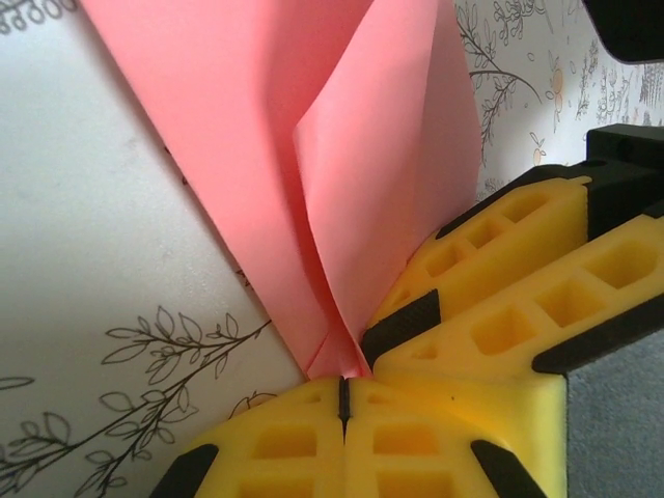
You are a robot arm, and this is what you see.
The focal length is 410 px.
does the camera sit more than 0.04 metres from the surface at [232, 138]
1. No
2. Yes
2.
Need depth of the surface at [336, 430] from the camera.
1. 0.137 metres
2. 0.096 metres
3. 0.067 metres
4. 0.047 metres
3.
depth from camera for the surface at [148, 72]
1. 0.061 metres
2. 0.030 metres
1.
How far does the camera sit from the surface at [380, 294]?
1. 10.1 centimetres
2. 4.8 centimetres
1.
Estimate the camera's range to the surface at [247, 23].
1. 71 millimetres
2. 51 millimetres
1.
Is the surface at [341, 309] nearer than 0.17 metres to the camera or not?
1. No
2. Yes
2.
